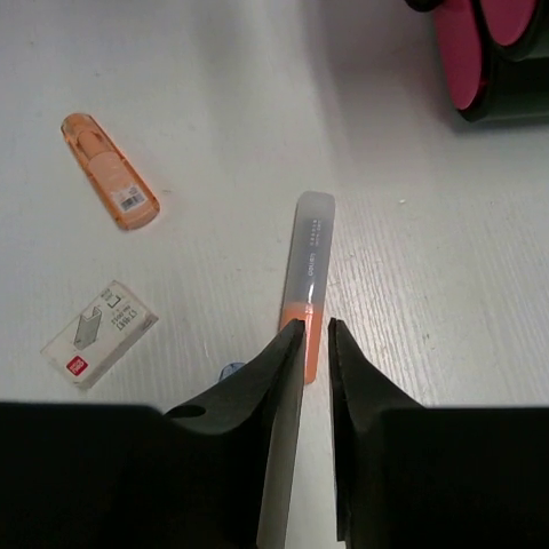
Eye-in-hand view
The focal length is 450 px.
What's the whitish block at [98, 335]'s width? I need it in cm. About 3.4 centimeters.
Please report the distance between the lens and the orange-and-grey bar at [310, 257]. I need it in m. About 0.283 meters.
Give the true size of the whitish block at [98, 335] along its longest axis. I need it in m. About 0.055 meters.
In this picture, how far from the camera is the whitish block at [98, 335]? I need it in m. About 0.245 meters.
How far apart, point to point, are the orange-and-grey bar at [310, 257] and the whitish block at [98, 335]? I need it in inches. About 5.1 inches.
